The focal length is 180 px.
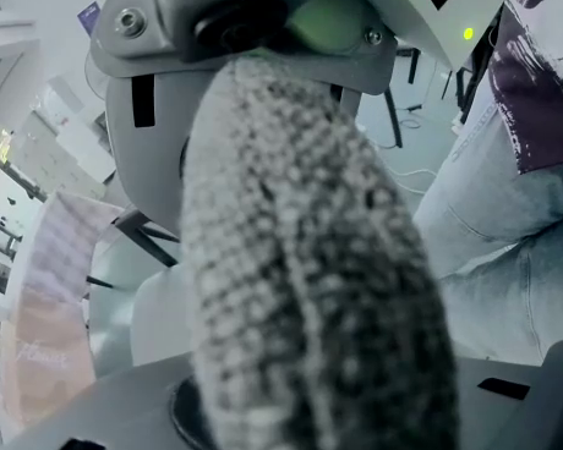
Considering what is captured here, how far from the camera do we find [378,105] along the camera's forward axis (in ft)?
4.799

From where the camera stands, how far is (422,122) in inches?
48.62

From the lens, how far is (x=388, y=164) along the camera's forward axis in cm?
108.9

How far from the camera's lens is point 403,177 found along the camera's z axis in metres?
1.010
